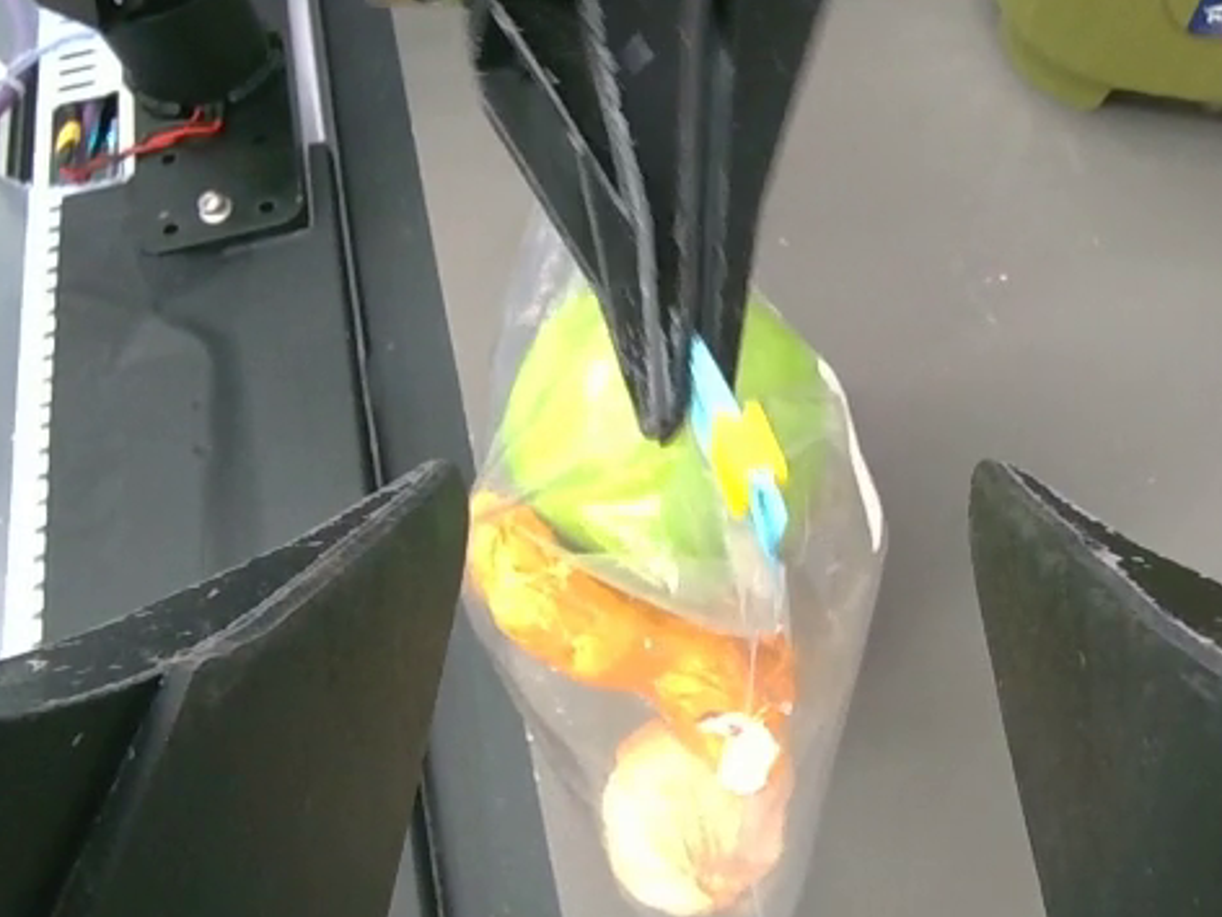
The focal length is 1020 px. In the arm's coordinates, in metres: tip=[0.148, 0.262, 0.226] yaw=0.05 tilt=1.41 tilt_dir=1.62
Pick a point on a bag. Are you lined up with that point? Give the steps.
Bag: at (677, 651)
Where the gripper would land, going straight down: (717, 493)
Offset right in the image ~ -0.009 m
Offset up in the image ~ -0.004 m
Image right, in the arm's axes = (cos(yaw), sin(yaw)) = (cos(0.05), sin(0.05)) = (0.999, 0.050)
Image up, in the arm's axes = (-sin(yaw), cos(yaw)) = (-0.050, 0.999)
Move = offset right * image right + offset up * image up = -0.009 * (0.999, 0.050) + (-0.004) * (-0.050, 0.999) = (-0.009, -0.004) m
Target = tip + move = (0.148, 0.262) + (-0.009, -0.004) = (0.139, 0.258) m
Length of the move = sqrt((-0.009)**2 + (-0.004)**2) = 0.010 m
Lined up (within 0.02 m)? 0.010 < 0.02, so yes
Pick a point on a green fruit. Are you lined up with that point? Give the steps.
Green fruit: at (625, 496)
Where the gripper would land, going straight down: (717, 493)
Offset right in the image ~ -0.019 m
Offset up in the image ~ 0.020 m
Image right, in the arm's axes = (cos(yaw), sin(yaw)) = (cos(0.05), sin(0.05)) = (0.999, 0.050)
Image up, in the arm's axes = (-sin(yaw), cos(yaw)) = (-0.050, 0.999)
Move = offset right * image right + offset up * image up = -0.019 * (0.999, 0.050) + 0.020 * (-0.050, 0.999) = (-0.020, 0.019) m
Target = tip + move = (0.148, 0.262) + (-0.020, 0.019) = (0.128, 0.281) m
Length of the move = sqrt((-0.020)**2 + 0.019**2) = 0.028 m
Lined up (within 0.02 m)? 0.028 >= 0.02, so no
